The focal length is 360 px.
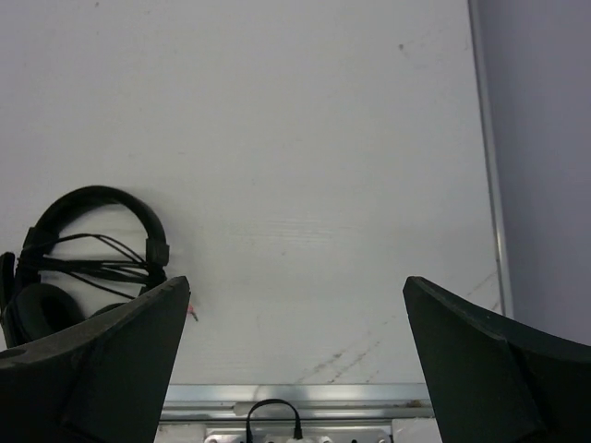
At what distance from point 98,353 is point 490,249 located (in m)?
0.47

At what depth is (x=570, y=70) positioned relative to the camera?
0.40m

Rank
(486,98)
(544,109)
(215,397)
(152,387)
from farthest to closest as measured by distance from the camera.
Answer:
(486,98), (544,109), (215,397), (152,387)

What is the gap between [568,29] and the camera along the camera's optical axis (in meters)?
0.40

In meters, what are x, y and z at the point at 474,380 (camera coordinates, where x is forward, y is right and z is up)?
(0.091, 0.044, -0.040)

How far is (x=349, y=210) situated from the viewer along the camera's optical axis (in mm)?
454

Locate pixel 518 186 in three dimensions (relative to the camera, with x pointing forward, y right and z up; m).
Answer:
(0.459, 0.278, 0.047)

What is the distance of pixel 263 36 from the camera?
49.9 cm

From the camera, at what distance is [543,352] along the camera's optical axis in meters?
0.07

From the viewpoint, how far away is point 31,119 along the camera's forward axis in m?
0.45

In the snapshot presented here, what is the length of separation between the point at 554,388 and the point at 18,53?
0.63 metres

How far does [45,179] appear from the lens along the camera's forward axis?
0.44 m

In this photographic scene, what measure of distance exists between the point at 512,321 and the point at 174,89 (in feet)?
1.58

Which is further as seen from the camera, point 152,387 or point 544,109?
point 544,109

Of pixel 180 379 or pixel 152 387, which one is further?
pixel 180 379

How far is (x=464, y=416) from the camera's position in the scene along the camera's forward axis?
96 millimetres

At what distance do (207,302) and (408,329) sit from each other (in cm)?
23.8

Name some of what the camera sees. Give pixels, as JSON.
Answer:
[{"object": "cord", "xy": [92, 266]}]
